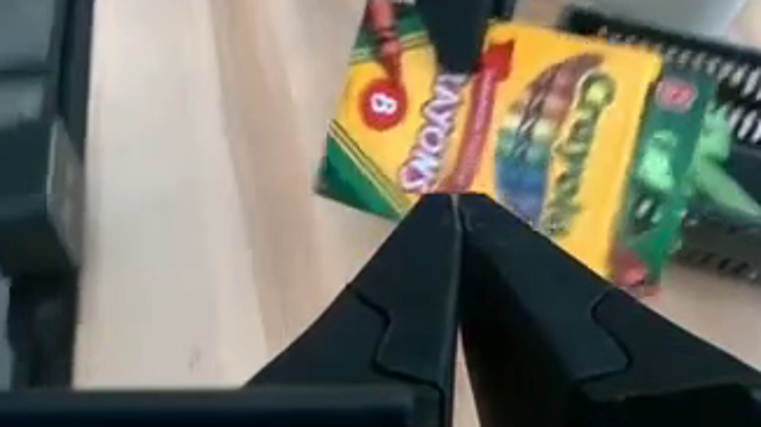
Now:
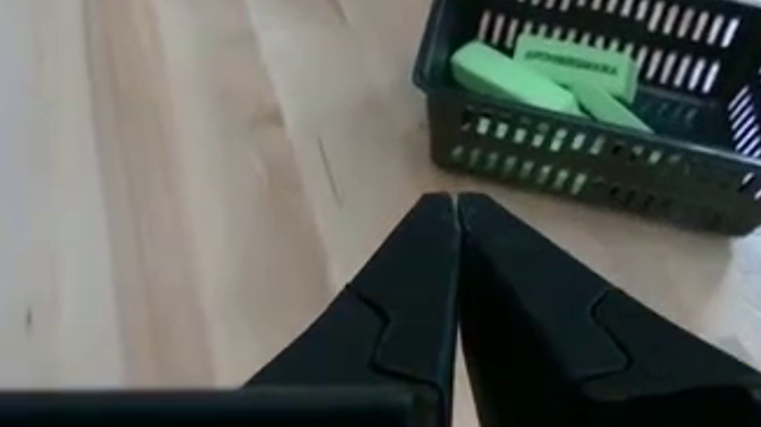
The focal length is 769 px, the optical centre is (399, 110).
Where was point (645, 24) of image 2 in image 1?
[741, 87]
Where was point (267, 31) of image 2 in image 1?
hidden
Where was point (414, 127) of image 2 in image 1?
hidden
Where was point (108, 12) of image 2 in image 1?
[239, 59]
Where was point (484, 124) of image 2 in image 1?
hidden
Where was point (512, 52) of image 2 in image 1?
hidden
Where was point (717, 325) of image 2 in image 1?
out of view
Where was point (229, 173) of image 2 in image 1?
[356, 224]
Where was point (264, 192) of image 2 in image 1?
hidden
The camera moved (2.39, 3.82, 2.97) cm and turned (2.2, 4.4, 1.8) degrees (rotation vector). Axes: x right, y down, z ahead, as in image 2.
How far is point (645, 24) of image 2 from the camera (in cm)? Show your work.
In image 1: (741, 87)
Lens distortion: small
Corrected for the turn = (741, 87) rotated by (-2.2, -4.4, -1.8) degrees = (672, 107)
Parallax in y = 107 - 24 = 83 px
Pixels from centre = 107 - 110 = -3 px
Depth = (focal length * move down - pixels from centre * move ahead) / parallax = (769 * 3.82 - (-3) * 2.97) / 83 = (2937.58 - (-8.91)) / 83 = 2946.49 / 83 = 35.5 cm
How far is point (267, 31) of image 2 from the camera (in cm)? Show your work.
In image 1: hidden, so can't triangulate
Depth by eye ~ 37.0 cm
